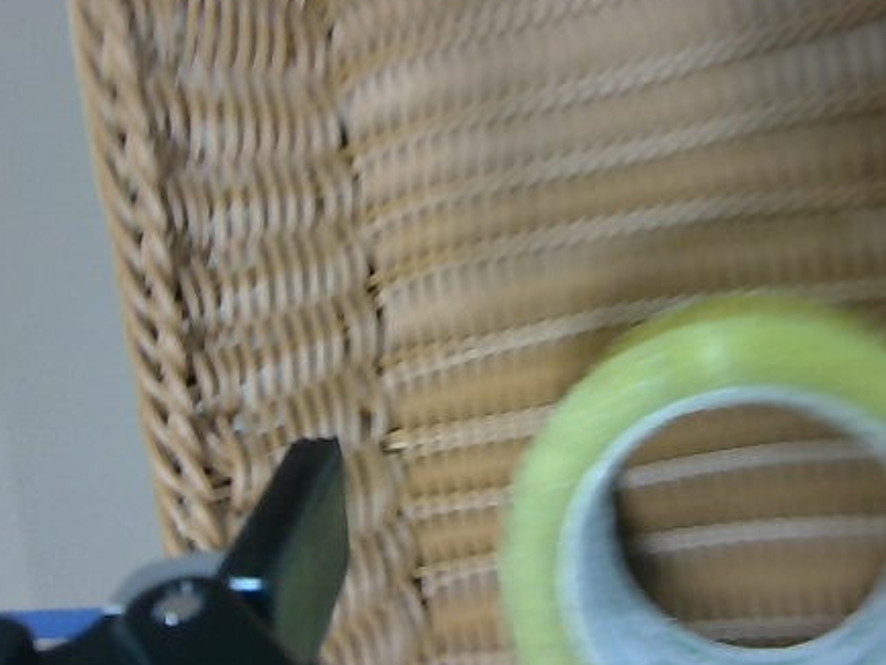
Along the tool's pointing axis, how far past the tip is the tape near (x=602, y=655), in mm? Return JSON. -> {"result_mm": 48}
